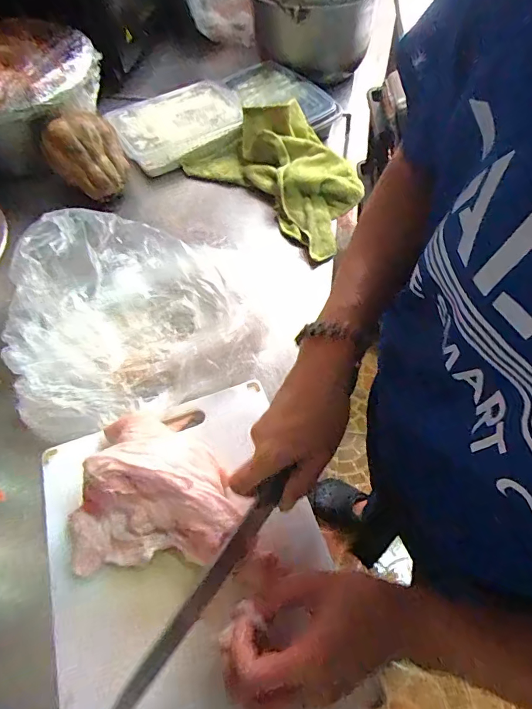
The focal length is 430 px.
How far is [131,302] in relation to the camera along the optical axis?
515 millimetres

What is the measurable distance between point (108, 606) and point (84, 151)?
51.8 cm

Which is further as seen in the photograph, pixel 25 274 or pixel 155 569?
pixel 25 274

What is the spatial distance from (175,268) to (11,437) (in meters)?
0.268

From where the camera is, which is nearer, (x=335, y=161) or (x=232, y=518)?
(x=232, y=518)

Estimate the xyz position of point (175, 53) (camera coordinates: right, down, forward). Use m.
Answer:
(-0.174, -0.583, 0.805)

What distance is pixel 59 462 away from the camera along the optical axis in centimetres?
41.4

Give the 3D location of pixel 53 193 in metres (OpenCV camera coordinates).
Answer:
(-0.322, -0.247, 0.657)

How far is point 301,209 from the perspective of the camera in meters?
0.575

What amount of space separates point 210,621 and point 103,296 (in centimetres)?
35.1

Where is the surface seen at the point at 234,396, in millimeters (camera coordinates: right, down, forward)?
(-31, 41, 451)

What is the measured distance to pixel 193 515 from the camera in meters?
0.348

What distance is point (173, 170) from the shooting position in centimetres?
65.0

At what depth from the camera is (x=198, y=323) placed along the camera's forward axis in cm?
50.4

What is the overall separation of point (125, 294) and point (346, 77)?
60.7cm

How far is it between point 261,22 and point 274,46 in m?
0.052

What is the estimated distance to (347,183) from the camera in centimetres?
59.6

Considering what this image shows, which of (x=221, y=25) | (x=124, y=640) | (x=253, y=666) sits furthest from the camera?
(x=221, y=25)

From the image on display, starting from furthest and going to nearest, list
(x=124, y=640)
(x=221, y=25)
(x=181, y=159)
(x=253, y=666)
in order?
(x=221, y=25) → (x=181, y=159) → (x=124, y=640) → (x=253, y=666)

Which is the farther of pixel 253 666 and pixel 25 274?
pixel 25 274

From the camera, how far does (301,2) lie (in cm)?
63.4

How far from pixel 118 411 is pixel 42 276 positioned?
176 millimetres

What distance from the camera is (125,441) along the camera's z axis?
14.45 inches
